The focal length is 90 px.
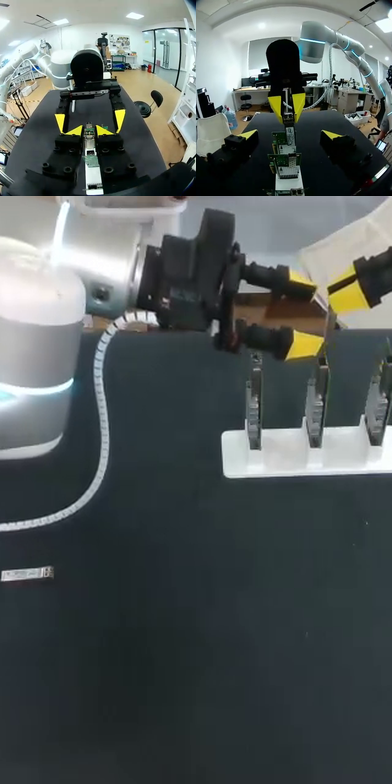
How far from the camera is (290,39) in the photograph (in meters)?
2.586

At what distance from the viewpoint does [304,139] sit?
1.230 feet

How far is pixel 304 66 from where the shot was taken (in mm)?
2848

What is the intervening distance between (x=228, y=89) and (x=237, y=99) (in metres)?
0.551

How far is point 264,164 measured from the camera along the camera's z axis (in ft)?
0.743

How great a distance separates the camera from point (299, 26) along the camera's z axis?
6.202 ft

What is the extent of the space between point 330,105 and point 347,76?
4.826ft

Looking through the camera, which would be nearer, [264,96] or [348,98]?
[348,98]

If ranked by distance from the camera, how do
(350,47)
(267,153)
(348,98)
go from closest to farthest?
(267,153), (350,47), (348,98)

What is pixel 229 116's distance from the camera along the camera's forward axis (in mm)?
1436

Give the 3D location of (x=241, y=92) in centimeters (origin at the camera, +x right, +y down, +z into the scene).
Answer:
(-186.4, -19.3, 265.6)

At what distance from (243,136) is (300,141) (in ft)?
1.132

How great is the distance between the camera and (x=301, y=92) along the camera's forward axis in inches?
7.30

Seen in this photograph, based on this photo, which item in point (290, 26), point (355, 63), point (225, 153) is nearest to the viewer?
point (225, 153)

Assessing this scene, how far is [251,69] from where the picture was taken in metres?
2.797

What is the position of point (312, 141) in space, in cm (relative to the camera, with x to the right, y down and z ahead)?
(8.7, 20.3, 36.0)

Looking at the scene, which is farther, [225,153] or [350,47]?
[350,47]

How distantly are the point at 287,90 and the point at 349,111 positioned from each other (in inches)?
68.18

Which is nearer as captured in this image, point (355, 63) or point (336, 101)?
point (355, 63)

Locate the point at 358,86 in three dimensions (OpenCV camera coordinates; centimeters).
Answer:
(224.2, -39.8, 233.6)

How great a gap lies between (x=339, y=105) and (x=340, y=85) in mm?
530

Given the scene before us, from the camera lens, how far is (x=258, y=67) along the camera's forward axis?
9.154ft

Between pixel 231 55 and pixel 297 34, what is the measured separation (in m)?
2.326
